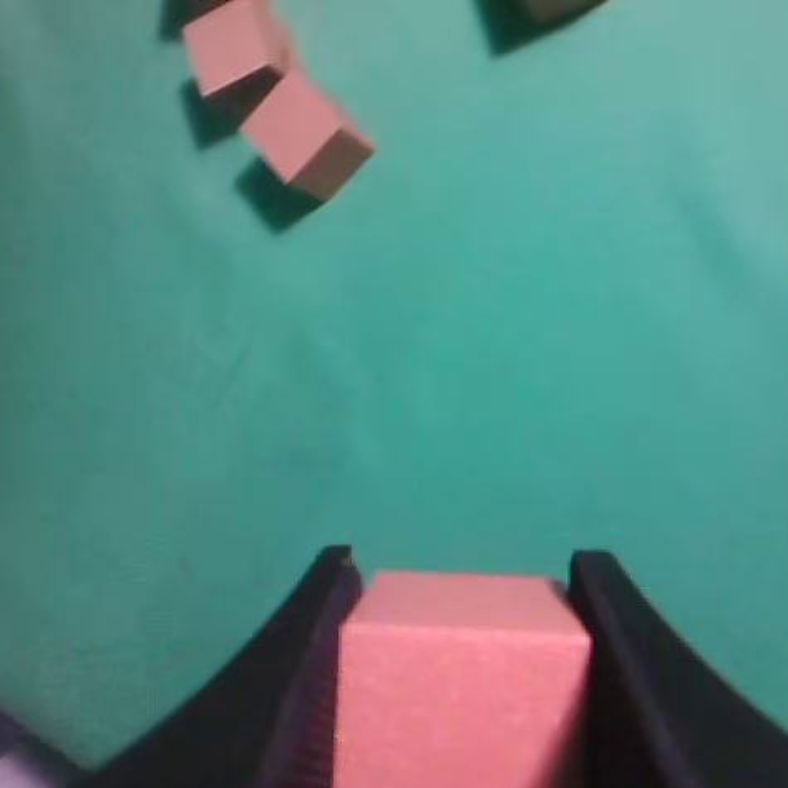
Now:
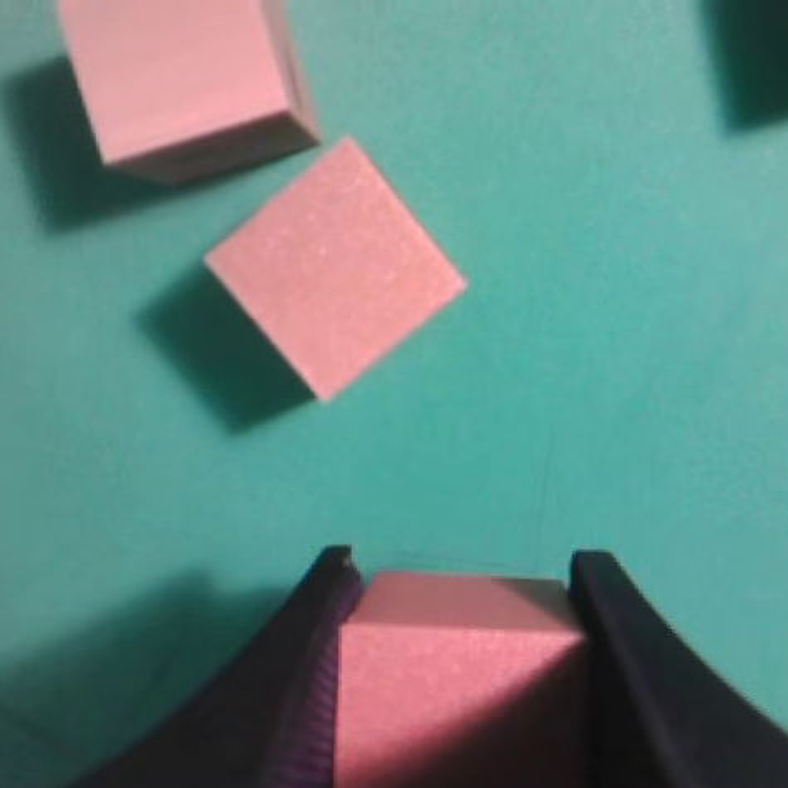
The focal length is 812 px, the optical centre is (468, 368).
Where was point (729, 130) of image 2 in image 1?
[493, 52]
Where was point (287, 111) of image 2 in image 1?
[268, 65]
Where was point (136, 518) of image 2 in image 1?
[227, 278]
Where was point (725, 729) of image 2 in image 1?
on the gripper
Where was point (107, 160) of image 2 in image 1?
[200, 90]
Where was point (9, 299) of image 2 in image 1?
[177, 178]
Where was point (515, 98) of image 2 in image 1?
[392, 54]
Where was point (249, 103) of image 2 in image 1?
[252, 58]
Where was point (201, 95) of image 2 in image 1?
[235, 58]
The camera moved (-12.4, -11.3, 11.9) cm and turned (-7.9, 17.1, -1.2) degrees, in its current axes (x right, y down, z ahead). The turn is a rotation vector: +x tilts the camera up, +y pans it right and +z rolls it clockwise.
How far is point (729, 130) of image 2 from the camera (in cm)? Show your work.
Match in image 1: (493, 52)
Lens distortion: small
With the camera's turn undone = (493, 52) rotated by (7.9, -17.1, 1.2) degrees = (247, -103)
Shift in x = 247 - 729 = -482 px
Pixels from centre = 247 - 468 = -221 px
Depth = (focal length * move right - pixels from centre * move ahead) / shift = (812 * (-12.4) - (-221) * 11.9) / (-482) = (-10068.8 - (-2629.9)) / (-482) = -7438.9 / (-482) = 15.4 cm
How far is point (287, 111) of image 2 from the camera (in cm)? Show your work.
Match in image 1: (268, 65)
Lens distortion: small
With the camera's turn undone = (268, 65) rotated by (7.9, -17.1, 1.2) degrees = (-36, -132)
Shift in x = -36 - 287 = -323 px
Pixels from centre = -36 - 468 = -504 px
Depth = (focal length * move right - pixels from centre * move ahead) / shift = (812 * (-12.4) - (-504) * 11.9) / (-323) = (-10068.8 - (-5997.6)) / (-323) = -4071.2 / (-323) = 12.6 cm
